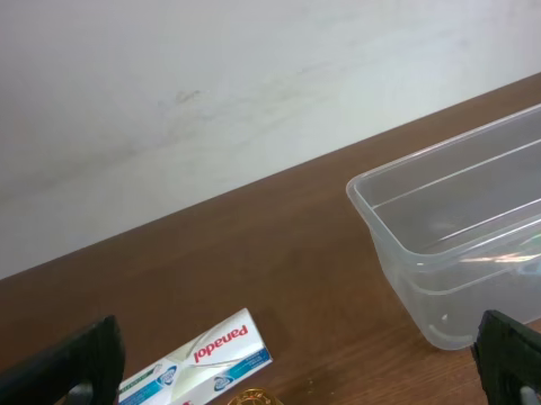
Operator: How far should I advance the hand so its fingertips are level with the container seen at column 513, row 214?
[A] 51.9 cm
[B] 24.6 cm
Robot: [B]
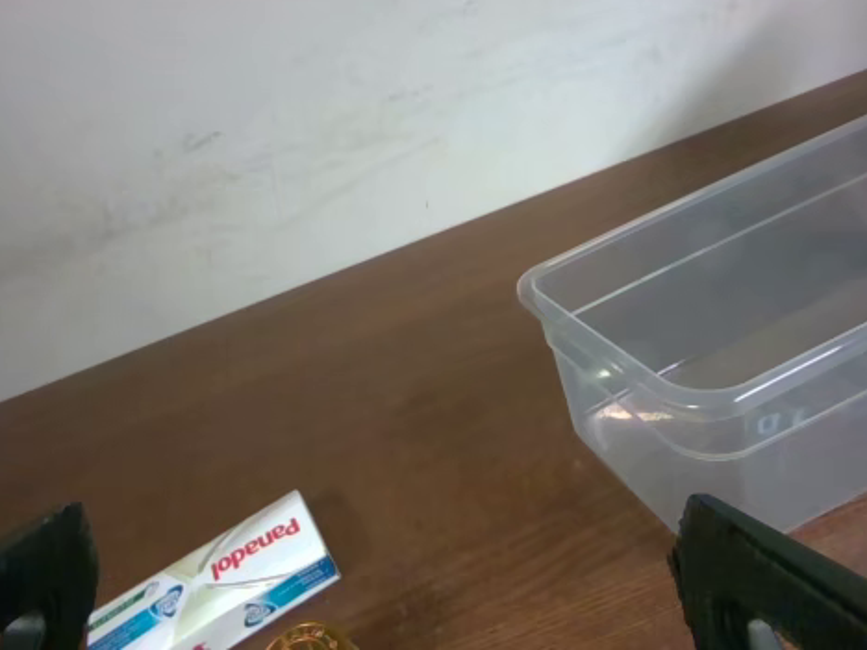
Operator: How far should I advance the hand so its fingertips are level with the container seen at column 749, row 399?
[A] 19.0 cm
[B] 9.5 cm
Robot: [B]
